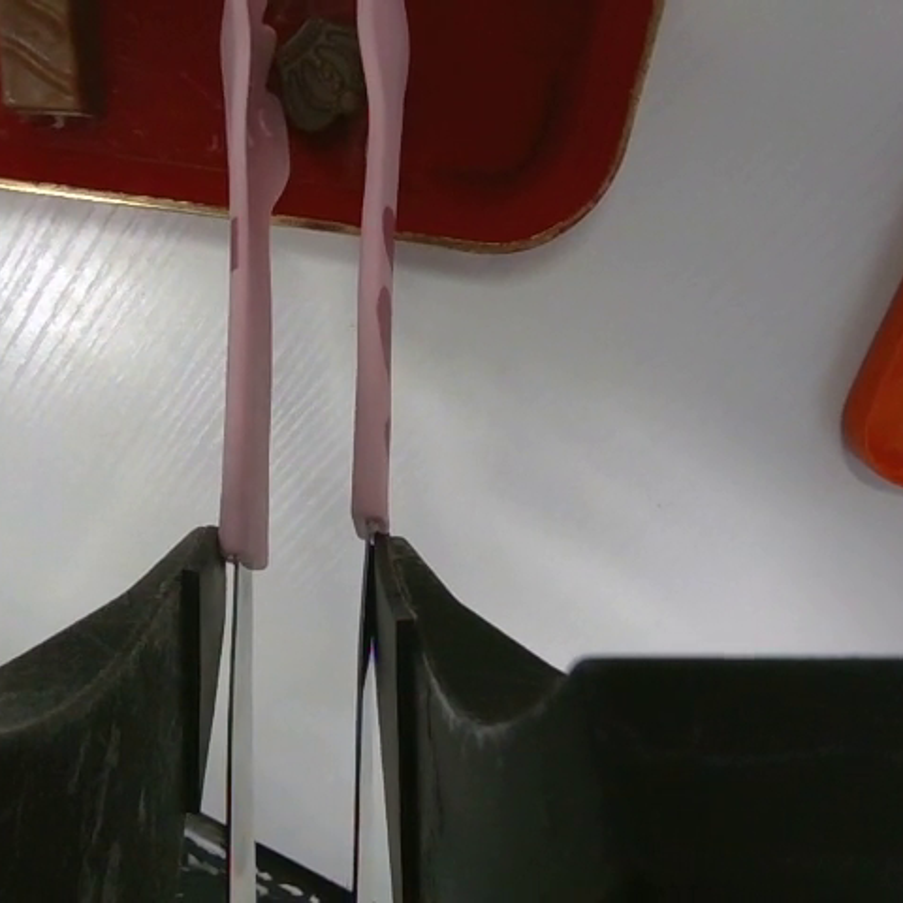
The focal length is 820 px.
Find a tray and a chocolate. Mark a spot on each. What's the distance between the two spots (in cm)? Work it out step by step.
Tray: at (525, 74), depth ≈ 20.3 cm
Chocolate: at (32, 51), depth ≈ 18.6 cm
Gap in the image plane ≈ 11.7 cm
Depth gap = 20.3 - 18.6 = 1.7 cm
Distance = sqrt(gap in the image plane^2 + depth gap^2) = sqrt(11.7^2 + 1.7^2) = 11.8 cm
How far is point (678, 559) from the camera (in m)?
0.270
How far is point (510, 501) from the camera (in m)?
0.259
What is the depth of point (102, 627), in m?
0.097
